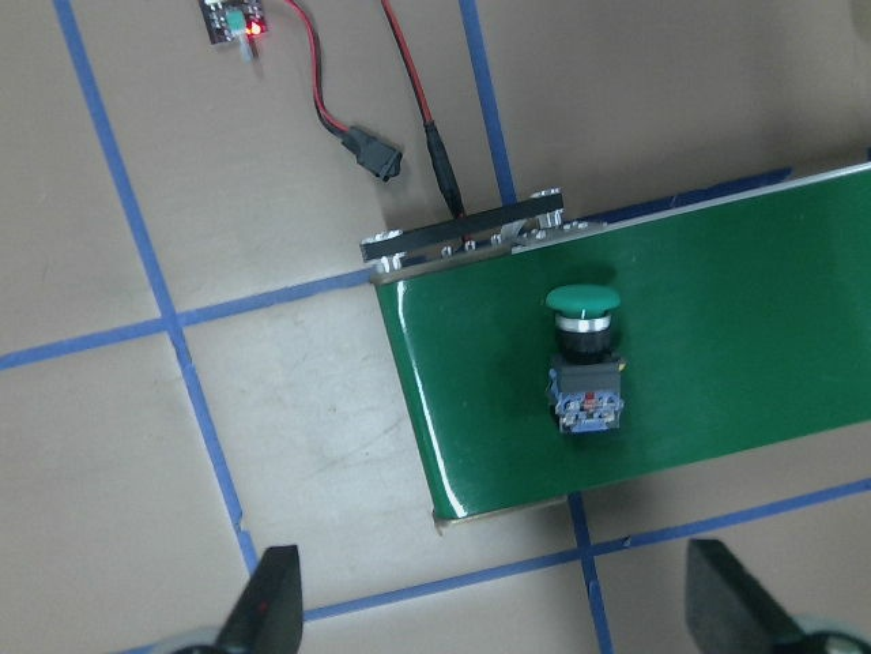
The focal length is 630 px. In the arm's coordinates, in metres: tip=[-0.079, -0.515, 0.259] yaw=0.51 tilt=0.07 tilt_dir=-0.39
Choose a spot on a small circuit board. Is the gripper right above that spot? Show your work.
Small circuit board: at (222, 26)
Spot straight below the gripper: (447, 370)
Gap right in the image ≈ -0.128 m
Gap up in the image ≈ 0.202 m
Image right, in the arm's axes = (cos(yaw), sin(yaw)) = (cos(0.51), sin(0.51)) = (0.873, 0.488)
Image up, in the arm's axes = (-sin(yaw), cos(yaw)) = (-0.488, 0.873)
Move = gap right * image right + gap up * image up = -0.128 * (0.873, 0.488) + 0.202 * (-0.488, 0.873) = (-0.210, 0.114) m
Target = tip + move = (-0.079, -0.515) + (-0.210, 0.114) = (-0.289, -0.401) m
Length of the move = sqrt((-0.210)^2 + 0.114^2) = 0.239 m
Lined up (within 0.02 m)? 0.239 >= 0.02, so no
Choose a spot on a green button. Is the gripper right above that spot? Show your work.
Green button: at (576, 300)
Spot straight below the gripper: (447, 370)
Gap right in the image ≈ 0.070 m
Gap up in the image ≈ 0.040 m
Image right, in the arm's axes = (cos(yaw), sin(yaw)) = (cos(0.51), sin(0.51)) = (0.873, 0.488)
Image up, in the arm's axes = (-sin(yaw), cos(yaw)) = (-0.488, 0.873)
Move = gap right * image right + gap up * image up = 0.070 * (0.873, 0.488) + 0.040 * (-0.488, 0.873) = (0.042, 0.069) m
Target = tip + move = (-0.079, -0.515) + (0.042, 0.069) = (-0.037, -0.446) m
Length of the move = sqrt(0.042^2 + 0.069^2) = 0.081 m
Lined up (within 0.02 m)? 0.081 >= 0.02, so no
